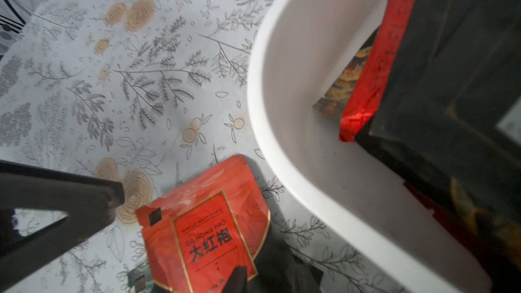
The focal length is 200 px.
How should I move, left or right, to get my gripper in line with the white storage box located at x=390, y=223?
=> Right, judging by the image.
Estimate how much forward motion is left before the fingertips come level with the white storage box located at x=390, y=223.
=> 16 millimetres or so.
